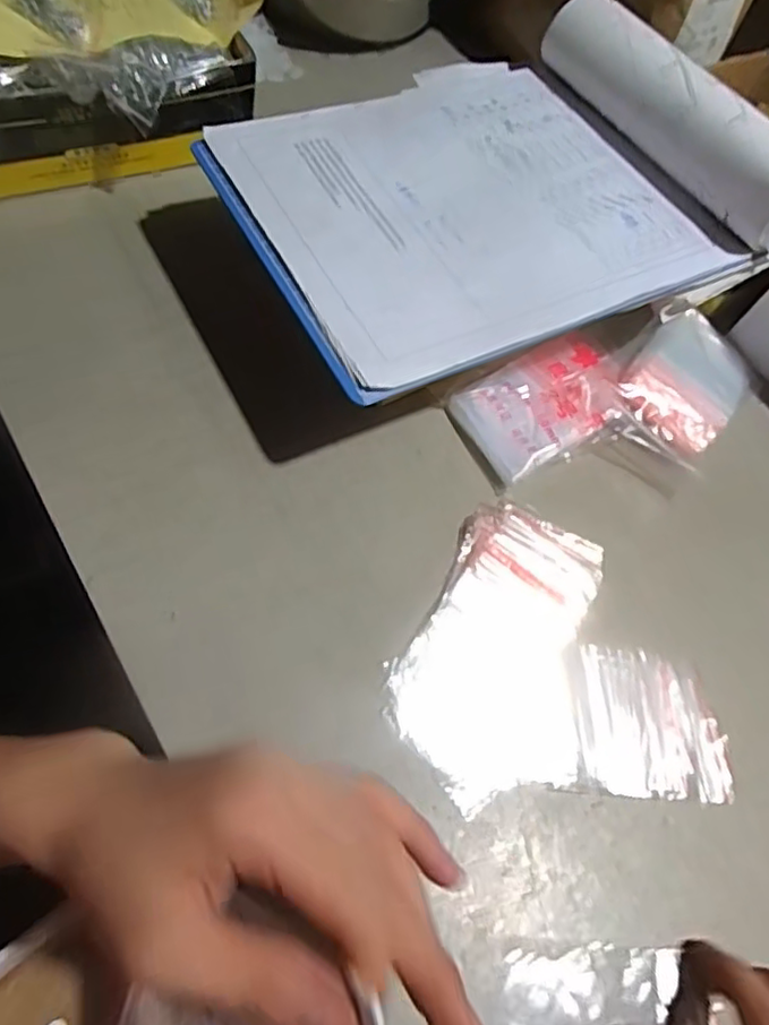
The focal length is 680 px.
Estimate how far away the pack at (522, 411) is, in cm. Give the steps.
Edge pixels: (472, 447), (618, 362)
Real span ≈ 10.7 cm
Span in pixels = √((618 - 472)² + (447 - 362)²) = 169 px
Distance from the camera = focal length × real span / span in pixels = 680 × 10.7 / 169 = 43.1 cm
